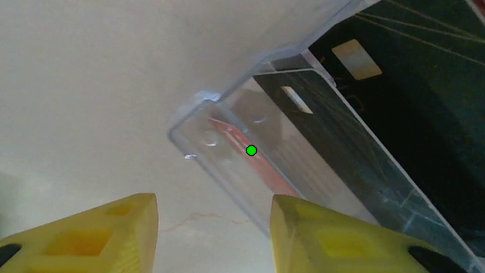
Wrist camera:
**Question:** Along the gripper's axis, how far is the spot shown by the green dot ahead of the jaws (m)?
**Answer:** It's 0.058 m.

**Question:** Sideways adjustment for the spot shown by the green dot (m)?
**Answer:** 0.017 m to the right, more or less.

